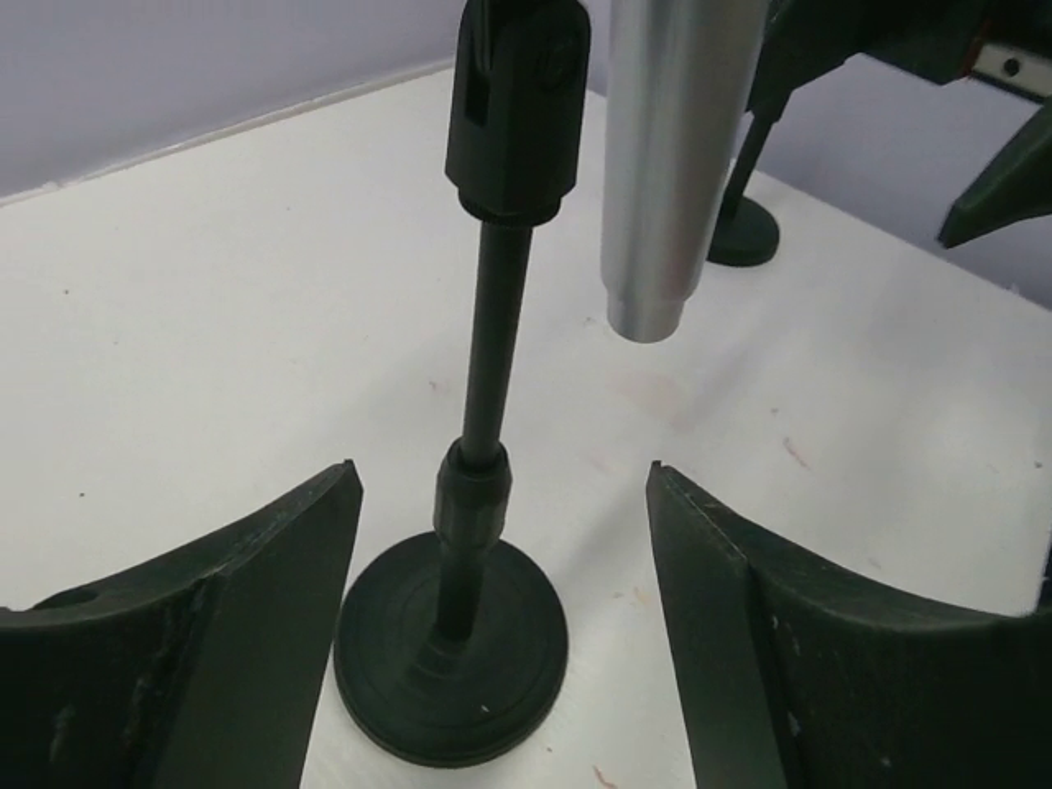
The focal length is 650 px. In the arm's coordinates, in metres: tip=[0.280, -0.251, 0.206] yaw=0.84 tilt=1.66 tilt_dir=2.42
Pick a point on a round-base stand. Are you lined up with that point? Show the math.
Round-base stand: pixel (439, 702)
Going straight down, the gripper lands at: (461, 734)
Gap right in the picture: about -0.011 m
Gap up in the picture: about 0.012 m
Picture right, in the arm's axes = (cos(yaw), sin(yaw)) = (cos(0.84), sin(0.84)) = (0.667, 0.745)
Picture up, in the arm's axes = (-sin(yaw), cos(yaw)) = (-0.745, 0.667)
Move = gap right * picture right + gap up * picture up = -0.011 * (0.667, 0.745) + 0.012 * (-0.745, 0.667) = (-0.016, 0.000) m
Goal = tip + move = (0.280, -0.251) + (-0.016, 0.000) = (0.264, -0.251) m
Length of the move = sqrt((-0.016)^2 + 0.000^2) = 0.016 m
Lined up (within 0.02 m)? 0.016 < 0.02, so yes
